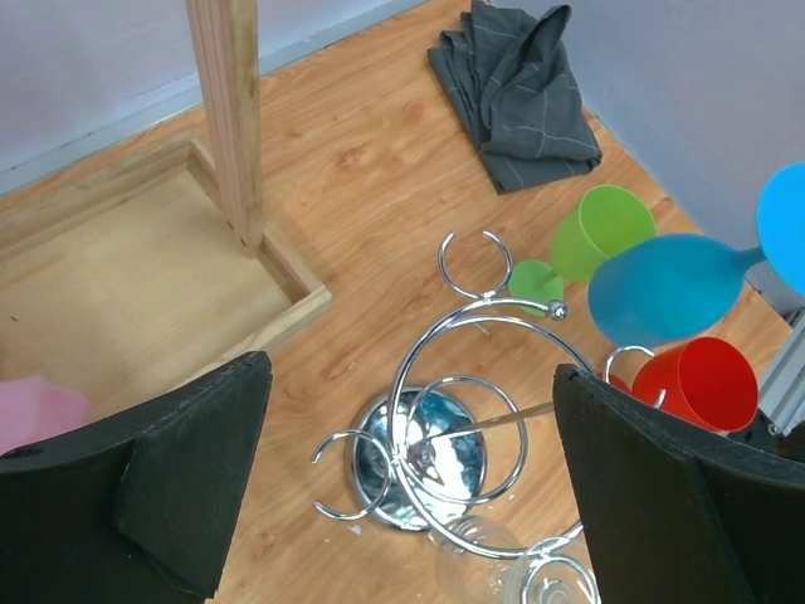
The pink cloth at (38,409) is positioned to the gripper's left.
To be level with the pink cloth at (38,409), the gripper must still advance 72 mm.
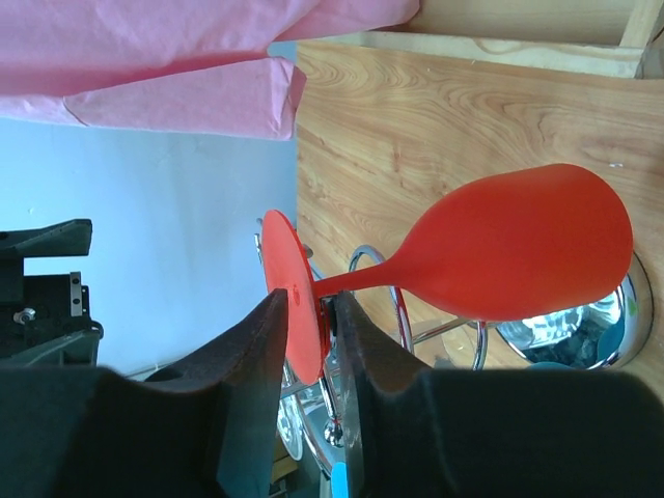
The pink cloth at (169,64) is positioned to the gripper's left.
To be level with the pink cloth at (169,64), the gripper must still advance 249 mm.
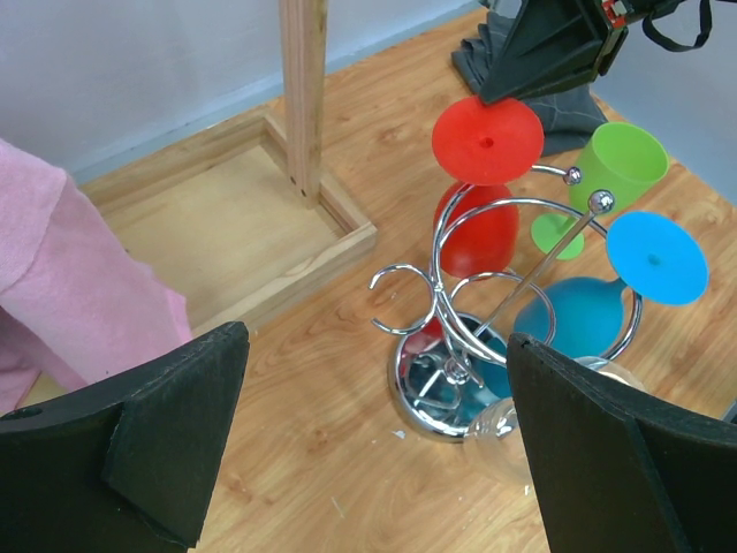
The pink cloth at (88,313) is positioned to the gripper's left.
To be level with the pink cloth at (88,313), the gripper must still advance 28 mm.
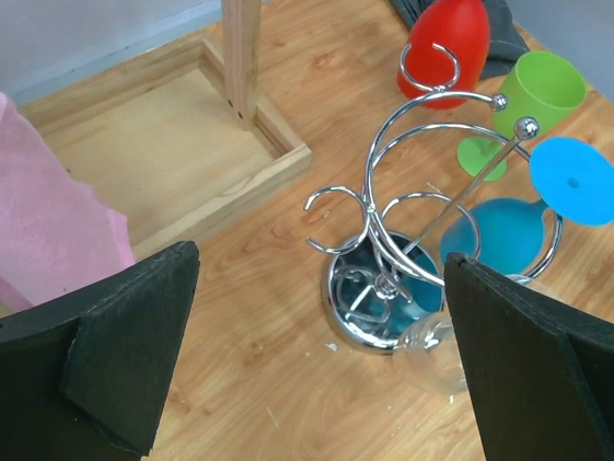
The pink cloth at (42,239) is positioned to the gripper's left.
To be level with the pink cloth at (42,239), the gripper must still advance 27 mm.
